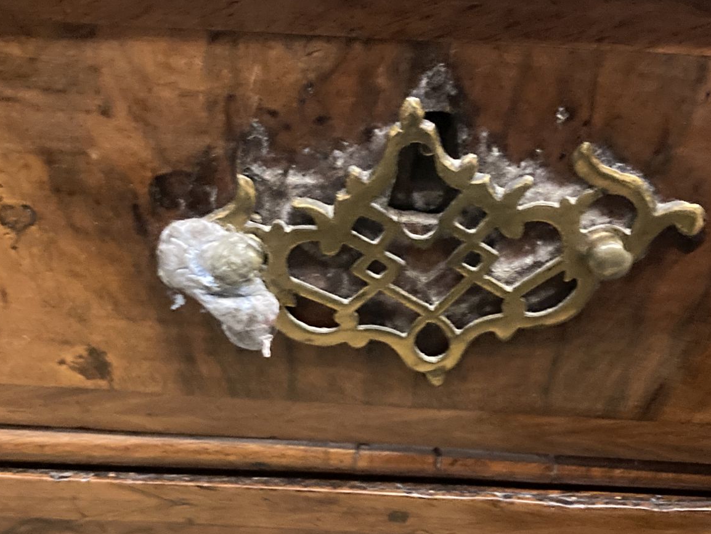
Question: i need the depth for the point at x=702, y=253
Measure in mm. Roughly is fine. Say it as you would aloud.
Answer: Two hundred twenty-one millimetres

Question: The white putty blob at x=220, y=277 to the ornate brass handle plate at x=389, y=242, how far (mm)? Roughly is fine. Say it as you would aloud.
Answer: Thirty-six millimetres

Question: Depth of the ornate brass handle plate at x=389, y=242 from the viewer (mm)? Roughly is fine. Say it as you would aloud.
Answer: Two hundred fifteen millimetres

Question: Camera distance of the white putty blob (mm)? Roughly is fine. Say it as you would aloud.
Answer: Two hundred fifteen millimetres

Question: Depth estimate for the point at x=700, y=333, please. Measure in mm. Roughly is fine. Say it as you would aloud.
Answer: Two hundred thirty-four millimetres

